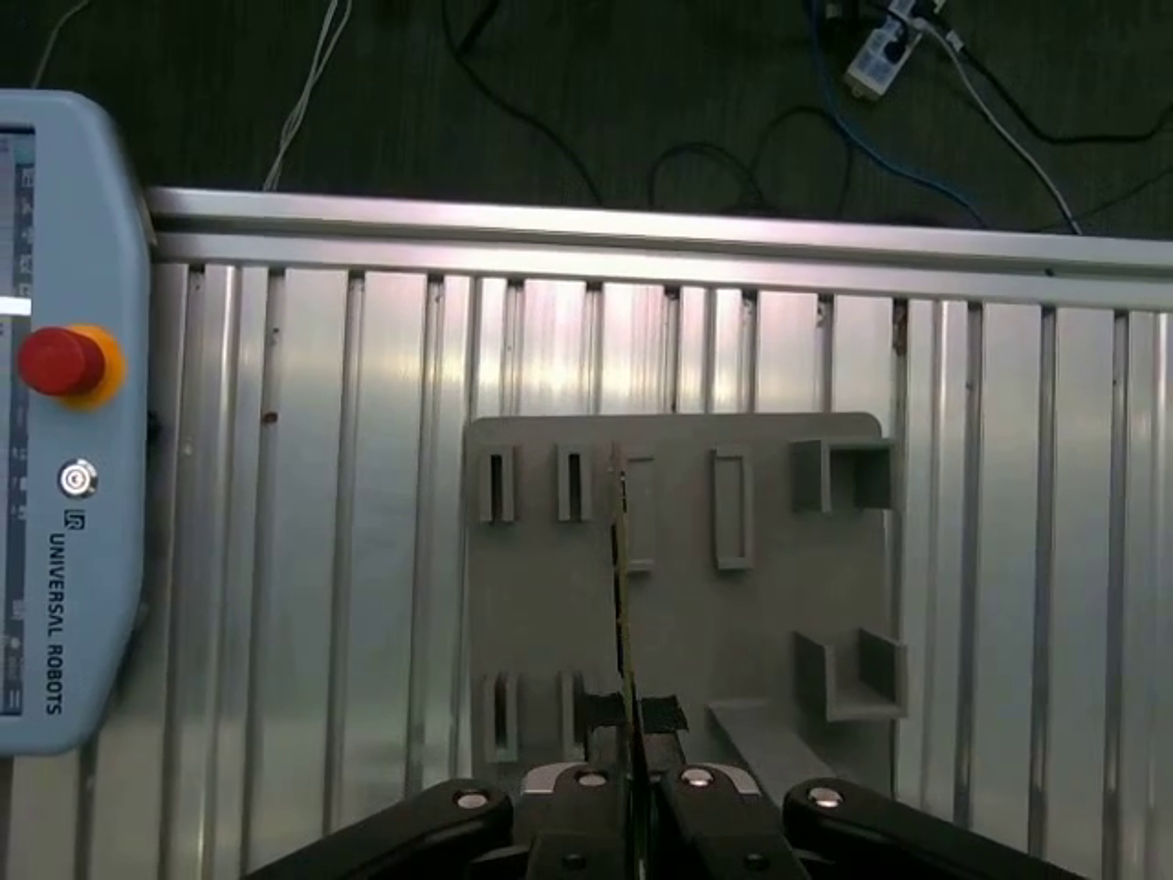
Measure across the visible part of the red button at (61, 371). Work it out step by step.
Physical size ≈ 2.8 cm
Edges: (61, 329), (61, 395)
Apparent size = 395 - 329 = 66 px
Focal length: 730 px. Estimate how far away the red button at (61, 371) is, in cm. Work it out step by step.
Depth = focal length × physical size / apparent size = 730 × 2.8 / 66 = 31.0 cm
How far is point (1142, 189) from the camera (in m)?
1.275
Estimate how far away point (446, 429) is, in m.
0.364
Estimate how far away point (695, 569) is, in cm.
35.8
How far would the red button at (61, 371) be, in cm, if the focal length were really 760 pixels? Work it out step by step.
Depth = focal length × physical size / apparent size = 760 × 2.8 / 66 = 32.2 cm
